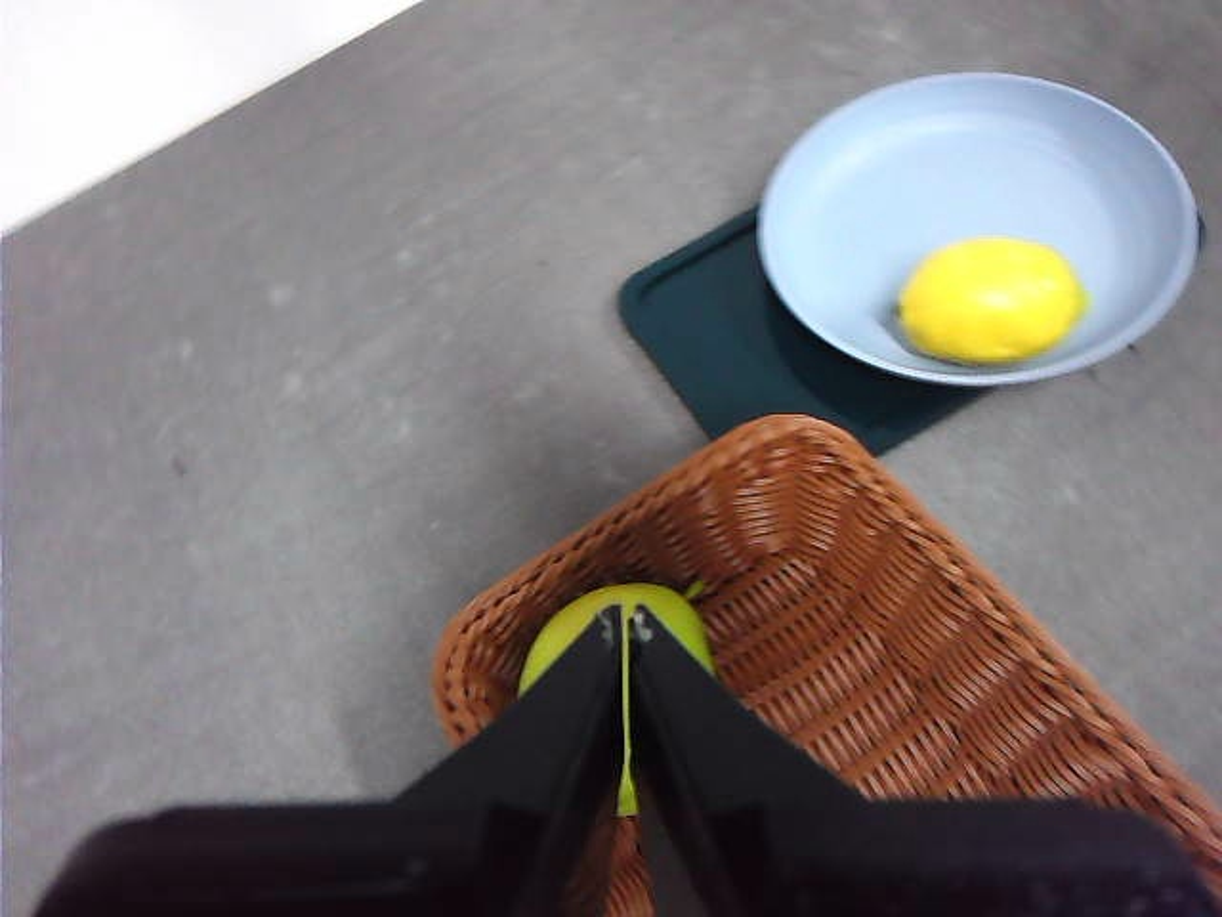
### If the image is split into two equal columns numbered 0 and 1 from the right, which holds the brown wicker basket seen at (860, 629), column 0 or column 1?
column 0

### Looking at this photo directly, which side of the picture is the lemon seen at (986, 300) on, right or left?
right

